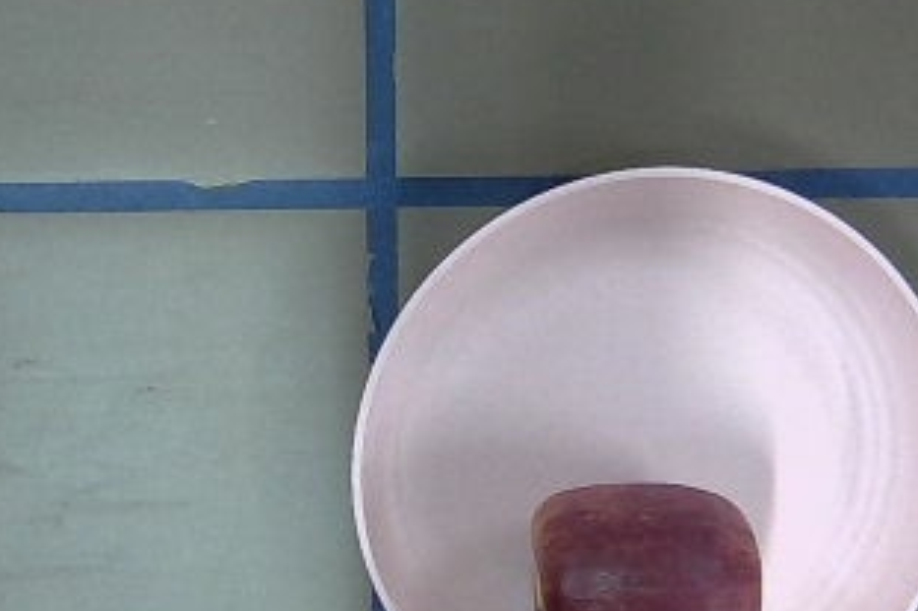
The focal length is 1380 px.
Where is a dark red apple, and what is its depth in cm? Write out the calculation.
Position in the image: (647, 565)
Edges: (538, 605), (760, 605)
Apparent size = 760 − 538 = 222 px
Actual size ≈ 6.5 cm
Distance = focal length × actual size ÷ apparent size = 1380 × 6.5 ÷ 222 = 40.4 cm
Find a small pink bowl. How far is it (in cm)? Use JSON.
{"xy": [647, 323], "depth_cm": 46.0}
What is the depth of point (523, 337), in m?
0.459
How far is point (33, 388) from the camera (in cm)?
46.1
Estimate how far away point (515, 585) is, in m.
0.472
